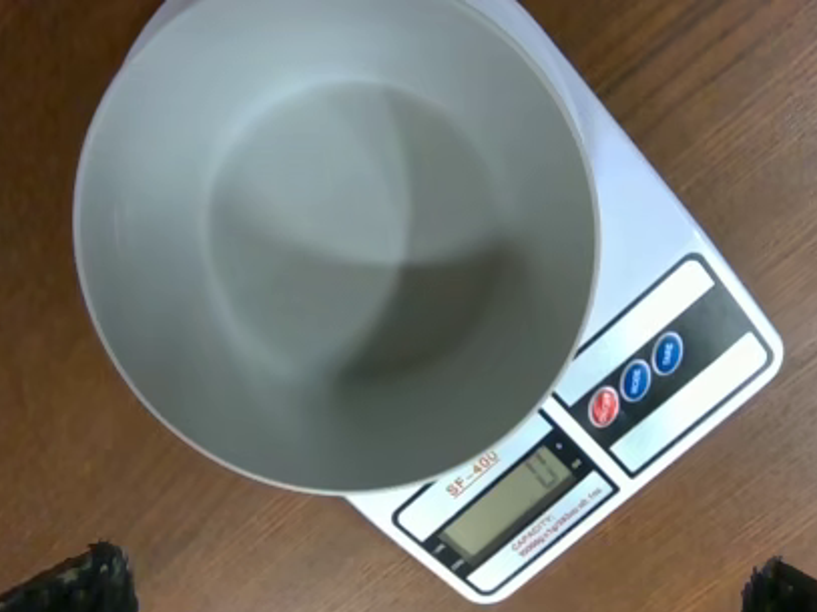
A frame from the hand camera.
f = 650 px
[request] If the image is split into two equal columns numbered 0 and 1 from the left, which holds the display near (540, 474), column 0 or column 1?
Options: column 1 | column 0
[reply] column 1
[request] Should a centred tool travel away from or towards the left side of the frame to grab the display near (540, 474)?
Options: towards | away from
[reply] away from
